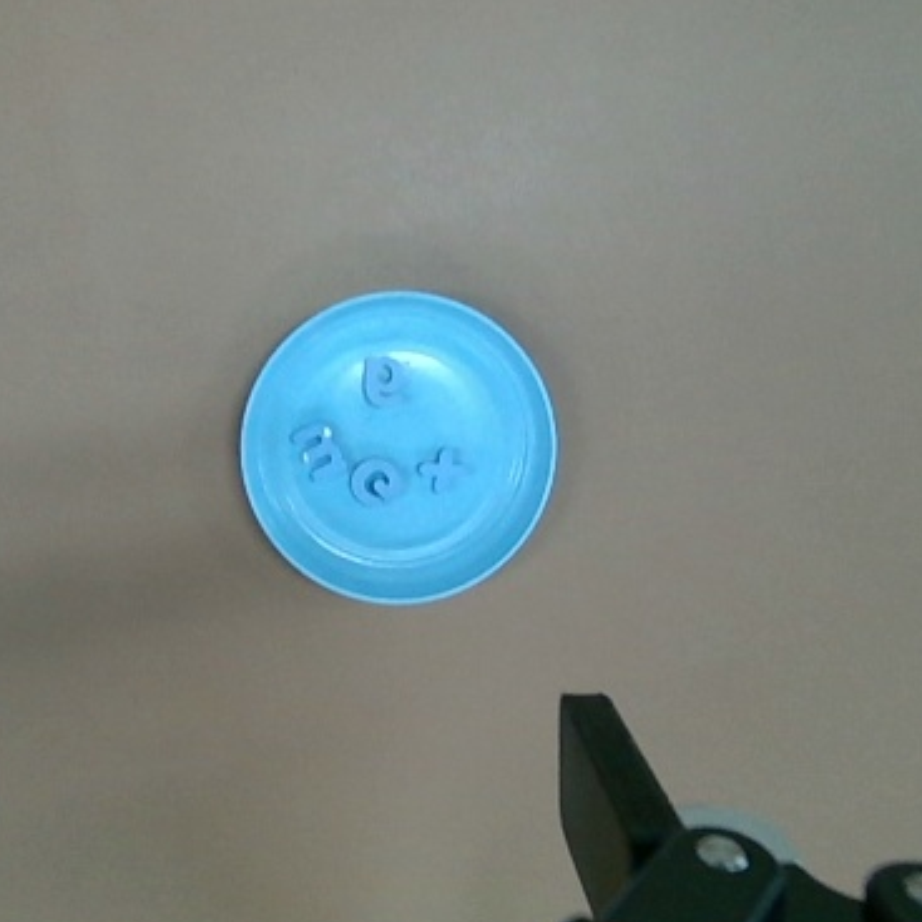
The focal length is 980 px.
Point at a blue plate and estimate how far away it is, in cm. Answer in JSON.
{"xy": [400, 418], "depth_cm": 62.7}
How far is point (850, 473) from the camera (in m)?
0.639
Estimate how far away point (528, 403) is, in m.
0.619
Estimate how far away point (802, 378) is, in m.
0.632
